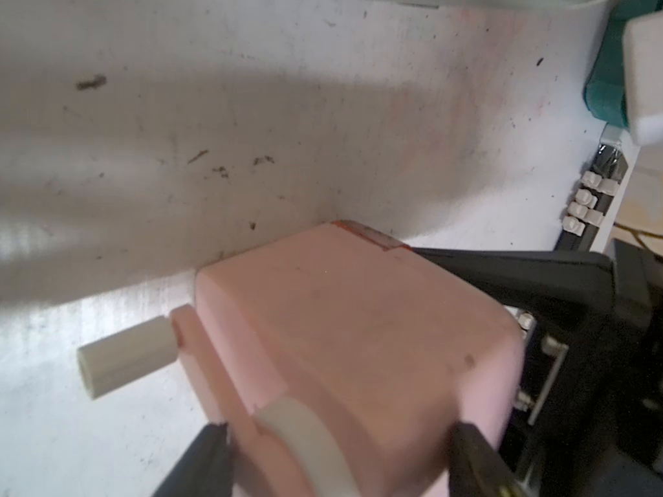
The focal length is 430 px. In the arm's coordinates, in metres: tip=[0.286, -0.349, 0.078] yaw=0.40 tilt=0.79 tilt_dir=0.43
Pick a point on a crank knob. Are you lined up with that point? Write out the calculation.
Crank knob: pixel (123, 365)
Spot straight below the gripper: (340, 446)
Gap right in the picture ≈ -0.026 m
Gap up in the picture ≈ 0.005 m
Picture right, in the arm's axes = (cos(yaw), sin(yaw)) = (cos(0.40), sin(0.40)) = (0.921, 0.389)
Picture up, in the arm's axes = (-sin(yaw), cos(yaw)) = (-0.389, 0.921)
Move = gap right · picture right + gap up · picture up = -0.026 · (0.921, 0.389) + 0.005 · (-0.389, 0.921) = (-0.026, -0.006) m
New position = tip + move = (0.286, -0.349) + (-0.026, -0.006) = (0.260, -0.355) m
Length of the move = √((-0.026)² + (-0.006)²) = 0.027 m
Lined up (within 0.02 m)? 0.027 ≥ 0.02, so no
